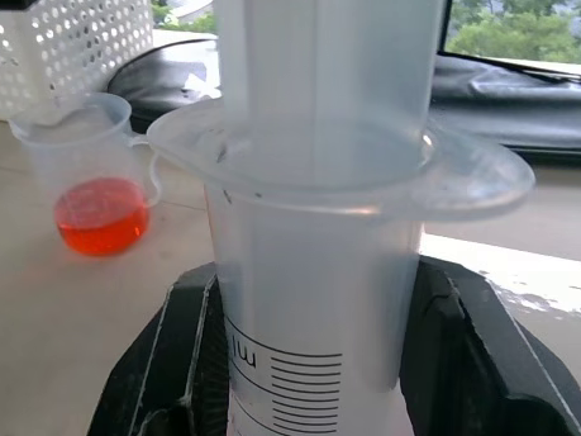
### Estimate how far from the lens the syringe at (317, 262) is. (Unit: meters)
Maybe 0.069 m.

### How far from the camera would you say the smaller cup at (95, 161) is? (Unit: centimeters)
Looks like 28.9 cm.

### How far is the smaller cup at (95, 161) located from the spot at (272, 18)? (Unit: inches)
They're about 9.9 in apart.

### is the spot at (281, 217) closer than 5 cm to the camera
no

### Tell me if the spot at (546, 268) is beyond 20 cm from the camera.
yes

